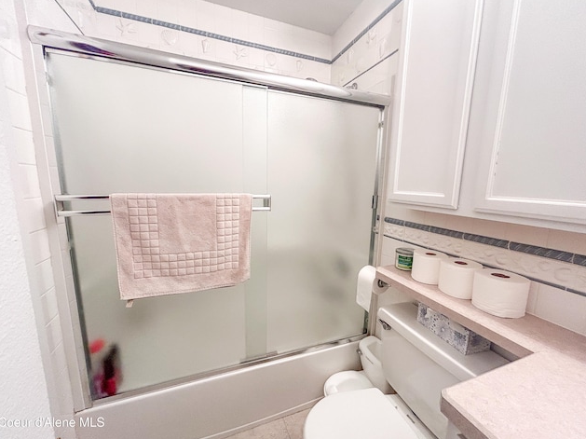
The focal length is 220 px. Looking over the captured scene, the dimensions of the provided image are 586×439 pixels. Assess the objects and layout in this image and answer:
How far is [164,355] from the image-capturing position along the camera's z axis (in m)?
1.07

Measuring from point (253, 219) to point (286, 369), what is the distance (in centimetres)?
86

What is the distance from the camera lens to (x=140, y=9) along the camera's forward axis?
52.2 inches

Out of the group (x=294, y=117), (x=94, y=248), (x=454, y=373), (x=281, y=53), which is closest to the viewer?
(x=454, y=373)

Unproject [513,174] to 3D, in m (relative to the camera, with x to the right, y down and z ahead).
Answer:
(0.57, -0.12, 0.58)

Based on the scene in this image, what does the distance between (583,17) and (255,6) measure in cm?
162

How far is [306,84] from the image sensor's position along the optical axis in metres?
1.08

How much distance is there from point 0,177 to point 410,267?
3.95 feet

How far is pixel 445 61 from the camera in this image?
0.73 m

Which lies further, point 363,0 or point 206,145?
point 363,0

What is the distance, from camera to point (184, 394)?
107cm

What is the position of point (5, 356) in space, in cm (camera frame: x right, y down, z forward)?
(-47, 22, 37)

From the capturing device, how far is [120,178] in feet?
2.95

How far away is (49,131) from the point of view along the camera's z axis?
2.61 feet

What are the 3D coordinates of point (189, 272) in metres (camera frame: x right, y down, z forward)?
(-0.43, 0.22, 0.92)

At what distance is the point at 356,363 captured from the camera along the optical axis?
143cm

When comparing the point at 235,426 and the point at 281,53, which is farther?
the point at 281,53

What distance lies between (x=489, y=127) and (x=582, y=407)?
2.10 feet

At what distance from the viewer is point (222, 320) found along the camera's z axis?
3.78 ft

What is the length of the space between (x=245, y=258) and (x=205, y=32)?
59.7 inches

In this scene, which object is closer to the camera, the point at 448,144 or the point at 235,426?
the point at 448,144

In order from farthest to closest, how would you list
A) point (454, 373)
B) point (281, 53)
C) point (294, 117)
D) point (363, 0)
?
point (281, 53), point (363, 0), point (294, 117), point (454, 373)

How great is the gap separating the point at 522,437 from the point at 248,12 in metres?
2.20
